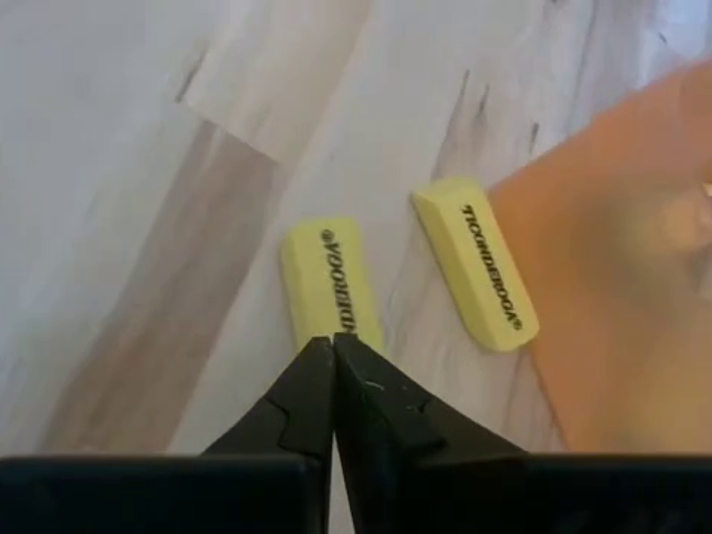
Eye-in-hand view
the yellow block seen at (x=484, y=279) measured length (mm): 59
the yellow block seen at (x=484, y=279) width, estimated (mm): 23
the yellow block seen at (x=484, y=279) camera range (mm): 151
